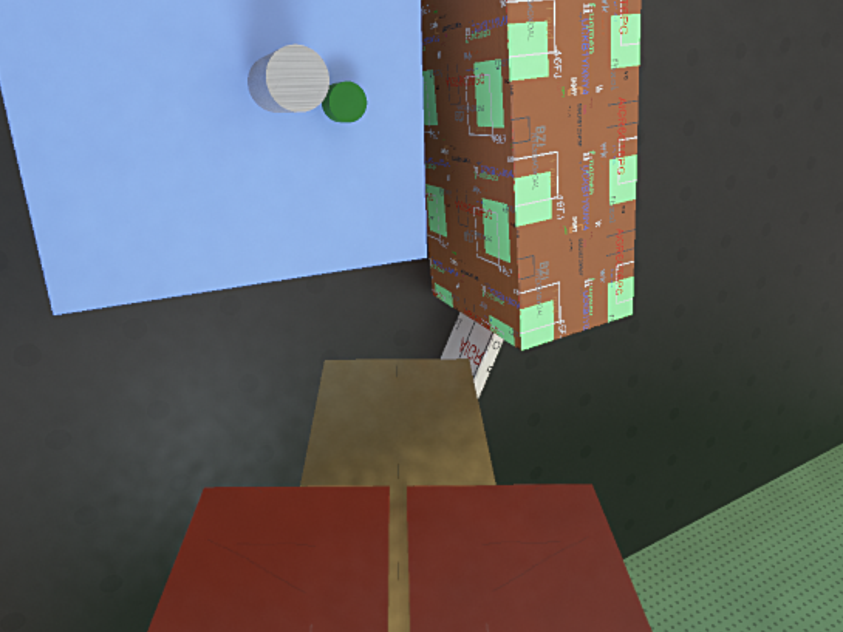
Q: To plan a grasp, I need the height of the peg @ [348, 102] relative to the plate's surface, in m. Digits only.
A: 0.01
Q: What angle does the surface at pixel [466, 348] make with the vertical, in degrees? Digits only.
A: 0
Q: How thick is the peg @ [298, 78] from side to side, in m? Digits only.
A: 0.02
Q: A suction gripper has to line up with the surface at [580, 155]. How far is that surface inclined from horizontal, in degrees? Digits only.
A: 0
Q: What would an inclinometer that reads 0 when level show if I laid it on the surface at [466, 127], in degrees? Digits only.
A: 90
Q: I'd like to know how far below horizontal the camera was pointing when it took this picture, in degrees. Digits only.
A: 57
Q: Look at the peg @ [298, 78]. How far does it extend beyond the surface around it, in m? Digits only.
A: 0.04
